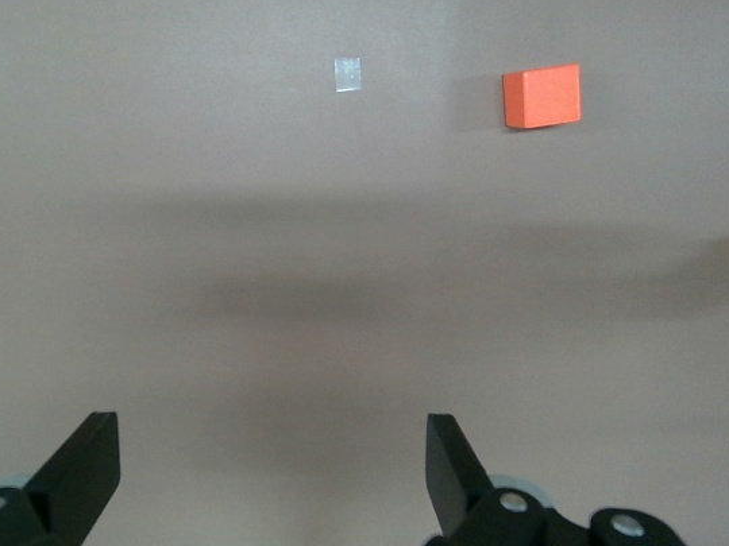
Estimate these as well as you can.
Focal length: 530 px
Q1. Give the straight-line distance between the orange cube @ column 542, row 96 and the tool tip. (in centimetres) Round it. Return JSON.
A1. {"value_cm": 40}

